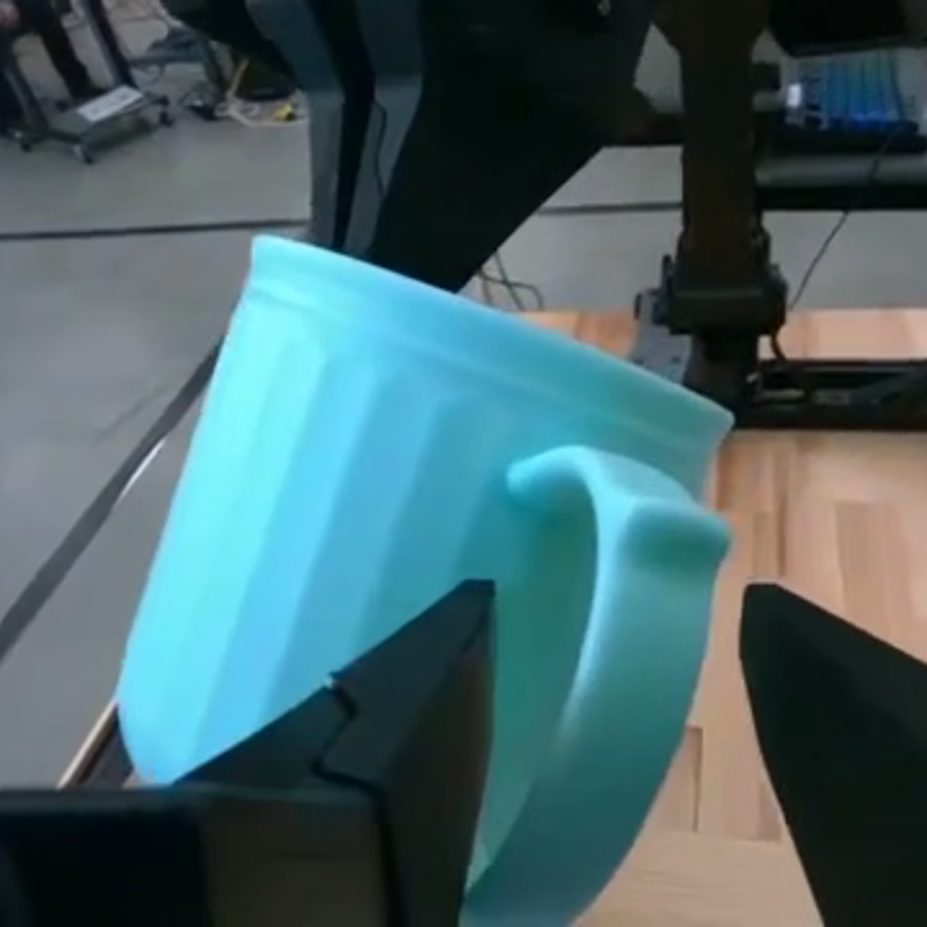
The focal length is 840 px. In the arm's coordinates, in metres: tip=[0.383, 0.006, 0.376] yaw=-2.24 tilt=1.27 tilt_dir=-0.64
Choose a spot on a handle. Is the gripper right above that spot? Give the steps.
Handle: pixel (621, 614)
Going straight down, the gripper lands at: (622, 617)
Offset right in the picture ≈ 0.000 m
Offset up in the picture ≈ -0.013 m
Picture right, in the arm's axes = (cos(yaw), sin(yaw)) = (cos(-2.24), sin(-2.24)) = (-0.620, -0.784)
Picture up, in the arm's axes = (-sin(yaw), cos(yaw)) = (0.784, -0.620)
Move = offset right × picture right + offset up × picture up = 0.000 × (-0.620, -0.784) + (-0.013) × (0.784, -0.620) = (-0.010, 0.008) m
Goal = tip + move = (0.383, 0.006) + (-0.010, 0.008) = (0.373, 0.014) m
Length of the move = √((-0.010)² + 0.008²) = 0.013 m
Lined up (within 0.02 m)? 0.013 < 0.02, so yes
